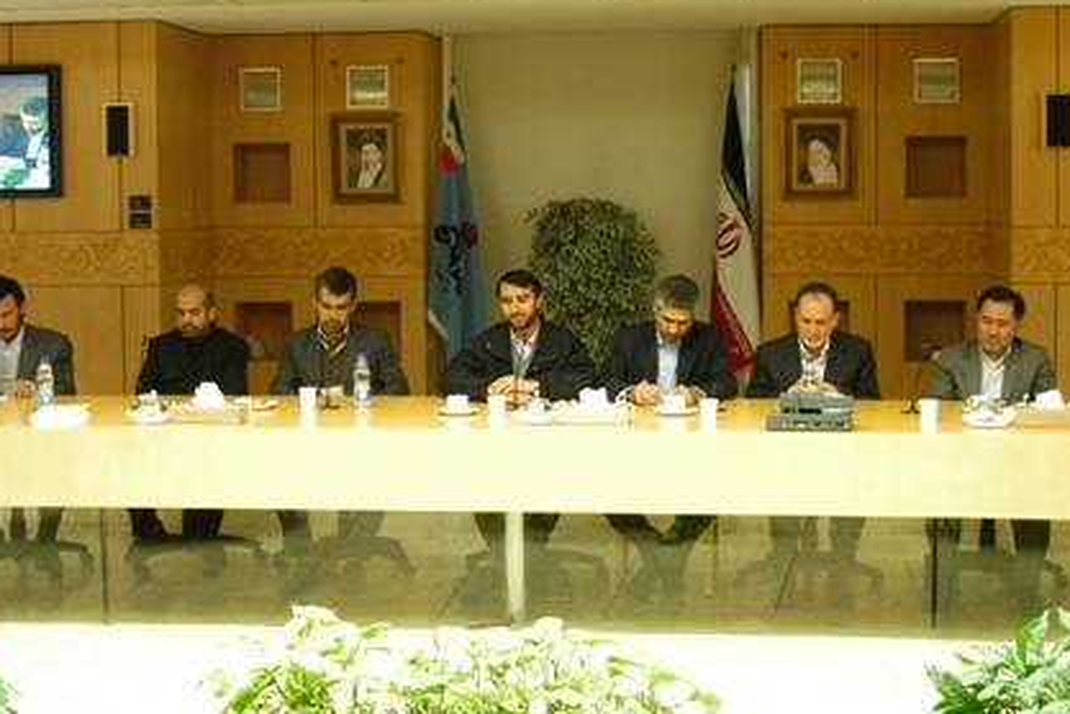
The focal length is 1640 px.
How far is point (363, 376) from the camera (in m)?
6.32
